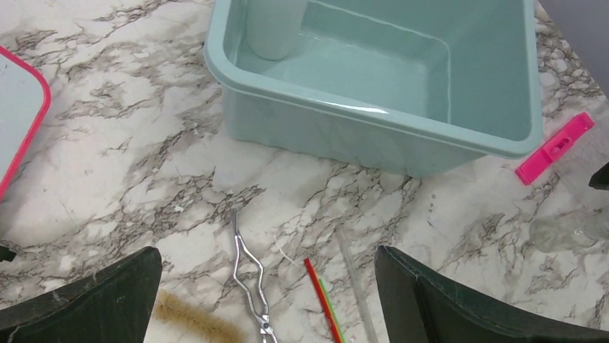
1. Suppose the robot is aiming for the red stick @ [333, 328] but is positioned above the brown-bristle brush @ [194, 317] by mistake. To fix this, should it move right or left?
Right
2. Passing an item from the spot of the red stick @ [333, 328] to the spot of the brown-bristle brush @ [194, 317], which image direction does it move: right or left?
Left
